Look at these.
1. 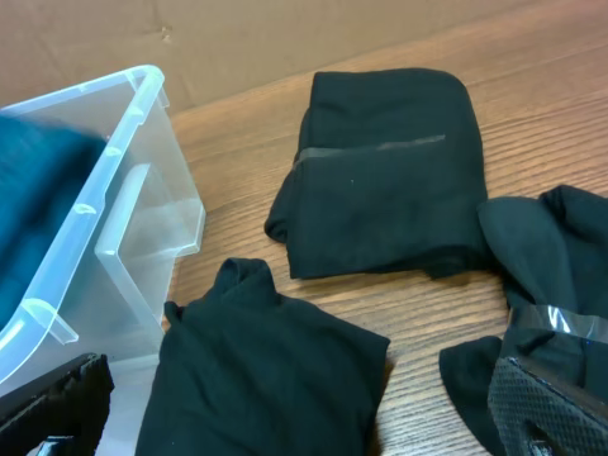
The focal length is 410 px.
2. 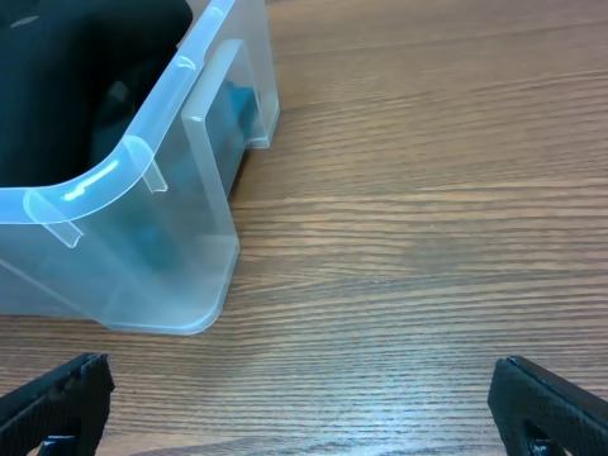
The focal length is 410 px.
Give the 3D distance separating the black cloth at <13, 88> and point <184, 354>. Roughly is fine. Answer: Approximately 0.17 meters.
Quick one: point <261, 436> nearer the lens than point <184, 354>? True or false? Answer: true
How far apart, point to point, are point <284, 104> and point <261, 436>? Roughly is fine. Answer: About 0.29 meters apart.
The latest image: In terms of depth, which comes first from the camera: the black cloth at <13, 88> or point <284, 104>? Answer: I'd say the black cloth at <13, 88>.
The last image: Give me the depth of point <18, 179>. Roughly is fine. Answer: Point <18, 179> sits about 0.20 meters away.
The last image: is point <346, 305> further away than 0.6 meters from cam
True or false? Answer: false
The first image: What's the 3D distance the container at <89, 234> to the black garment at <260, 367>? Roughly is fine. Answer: Roughly 0.11 meters.
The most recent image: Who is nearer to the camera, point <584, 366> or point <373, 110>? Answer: Point <584, 366> is in front.
